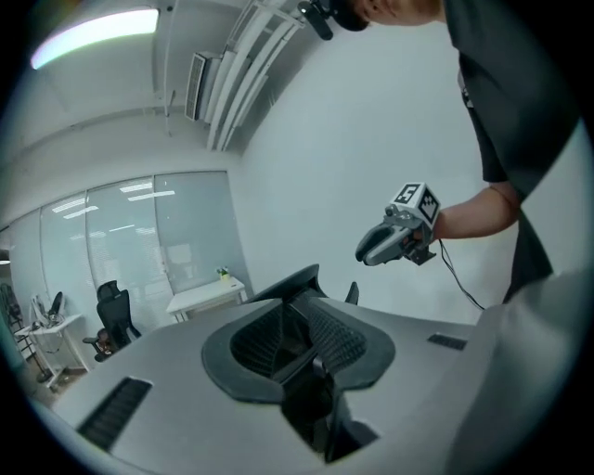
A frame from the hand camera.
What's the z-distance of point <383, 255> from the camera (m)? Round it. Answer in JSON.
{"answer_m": 0.2}
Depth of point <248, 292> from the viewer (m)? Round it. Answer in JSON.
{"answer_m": 2.0}
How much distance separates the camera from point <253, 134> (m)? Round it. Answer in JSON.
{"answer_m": 1.6}
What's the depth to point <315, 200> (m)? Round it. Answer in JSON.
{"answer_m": 1.1}
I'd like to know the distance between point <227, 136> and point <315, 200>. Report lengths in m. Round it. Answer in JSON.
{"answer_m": 1.7}
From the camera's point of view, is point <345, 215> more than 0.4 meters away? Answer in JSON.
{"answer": true}
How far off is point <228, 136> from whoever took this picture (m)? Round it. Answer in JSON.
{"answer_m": 1.7}
